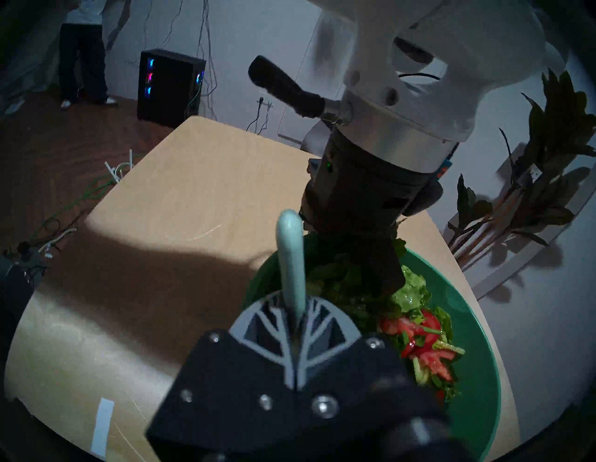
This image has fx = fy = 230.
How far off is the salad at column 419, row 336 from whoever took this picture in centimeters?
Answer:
20.1 centimeters, roughly.
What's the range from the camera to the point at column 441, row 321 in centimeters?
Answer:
That's 22.9 centimeters.
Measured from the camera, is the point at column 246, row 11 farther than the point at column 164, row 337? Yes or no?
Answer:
yes
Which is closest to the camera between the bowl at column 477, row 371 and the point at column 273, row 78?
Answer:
Going with the point at column 273, row 78.
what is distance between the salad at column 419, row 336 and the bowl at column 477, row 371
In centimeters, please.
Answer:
I'd say 7.7 centimeters.
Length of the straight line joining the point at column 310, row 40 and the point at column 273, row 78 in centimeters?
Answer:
Looks like 224.2 centimeters.
